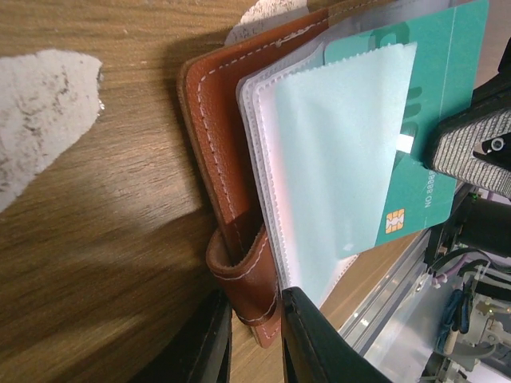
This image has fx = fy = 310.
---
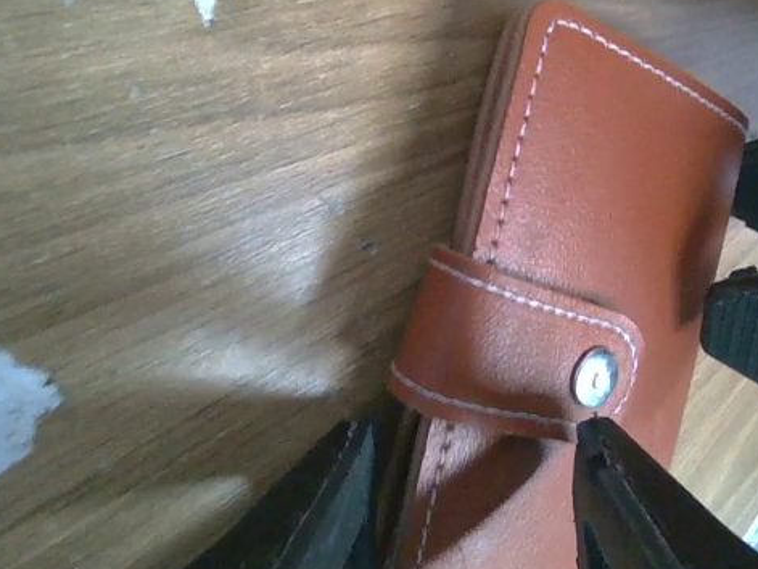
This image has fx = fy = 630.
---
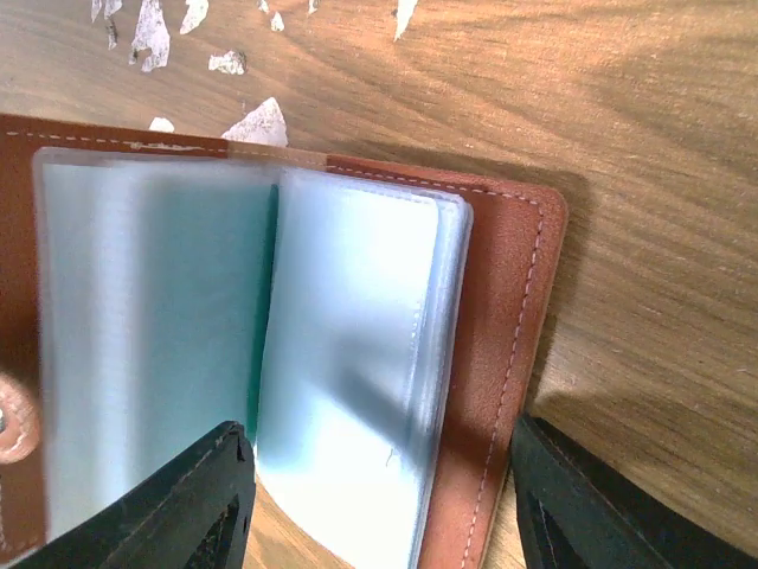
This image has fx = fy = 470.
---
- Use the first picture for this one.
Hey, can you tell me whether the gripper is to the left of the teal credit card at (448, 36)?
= yes
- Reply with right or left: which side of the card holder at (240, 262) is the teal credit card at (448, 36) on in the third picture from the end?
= right
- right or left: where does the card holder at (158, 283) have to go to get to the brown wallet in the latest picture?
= right
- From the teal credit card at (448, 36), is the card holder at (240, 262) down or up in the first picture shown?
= down
